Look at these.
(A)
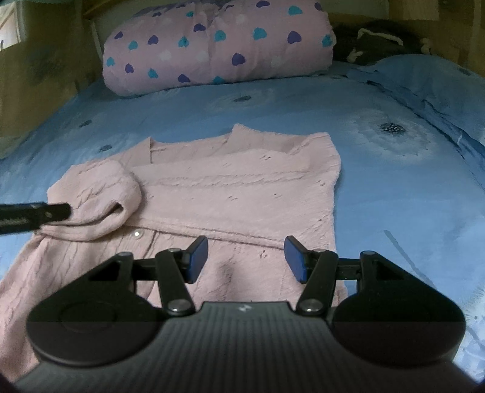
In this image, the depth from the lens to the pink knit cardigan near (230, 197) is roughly 250 mm.
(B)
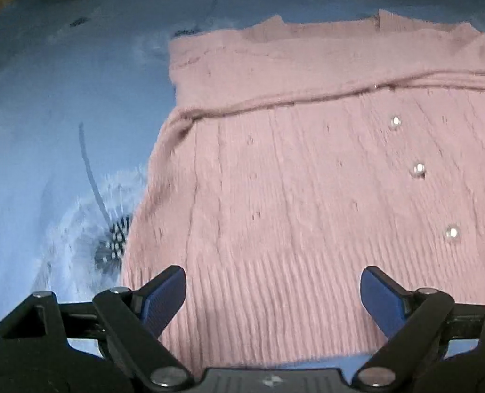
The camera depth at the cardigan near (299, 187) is 256 mm.
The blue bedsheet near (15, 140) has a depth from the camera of 391 mm.
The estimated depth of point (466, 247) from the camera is 196 mm.
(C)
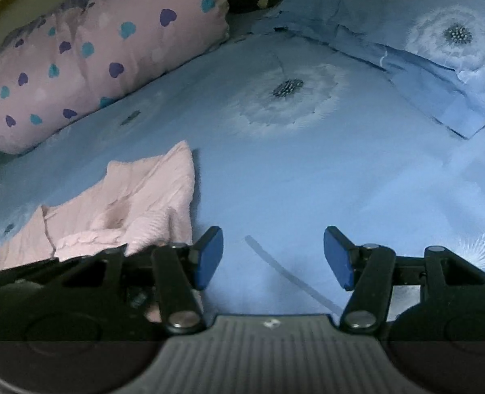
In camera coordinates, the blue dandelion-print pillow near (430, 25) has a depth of 262 mm.
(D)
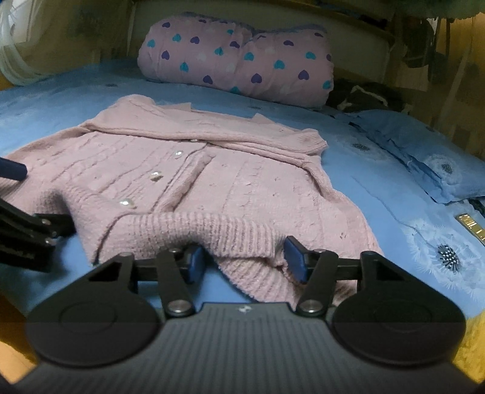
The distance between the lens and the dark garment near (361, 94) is 1103 mm.
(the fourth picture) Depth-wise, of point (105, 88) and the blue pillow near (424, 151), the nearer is the blue pillow near (424, 151).
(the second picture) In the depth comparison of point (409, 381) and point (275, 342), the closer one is point (409, 381).
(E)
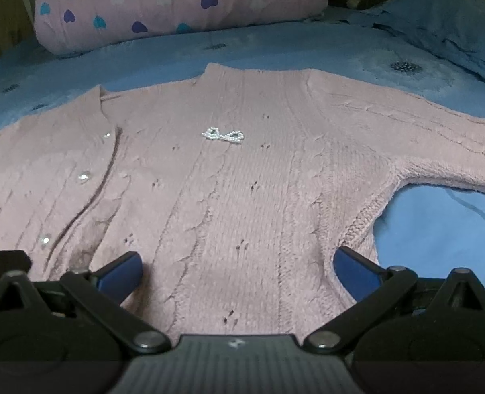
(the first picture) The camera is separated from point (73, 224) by 227 mm.
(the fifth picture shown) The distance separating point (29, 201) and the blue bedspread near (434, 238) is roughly 299 mm.
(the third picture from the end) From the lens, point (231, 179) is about 312 mm away.
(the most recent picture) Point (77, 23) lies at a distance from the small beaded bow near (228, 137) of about 739 mm.
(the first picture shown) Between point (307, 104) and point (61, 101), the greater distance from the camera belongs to point (61, 101).
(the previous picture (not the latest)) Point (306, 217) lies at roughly 209 mm from the camera.
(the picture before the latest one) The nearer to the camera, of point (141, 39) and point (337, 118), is point (337, 118).
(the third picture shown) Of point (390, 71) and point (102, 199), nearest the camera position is point (390, 71).
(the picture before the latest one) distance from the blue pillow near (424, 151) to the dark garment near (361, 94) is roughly 806 mm
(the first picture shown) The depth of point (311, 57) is 588 mm.
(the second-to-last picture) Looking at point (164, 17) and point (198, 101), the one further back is point (164, 17).
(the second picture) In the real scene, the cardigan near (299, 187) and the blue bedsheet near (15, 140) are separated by 374 mm, point to point.
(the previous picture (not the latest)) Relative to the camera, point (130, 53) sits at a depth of 1347 mm.
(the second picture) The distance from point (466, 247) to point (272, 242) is 130 mm.
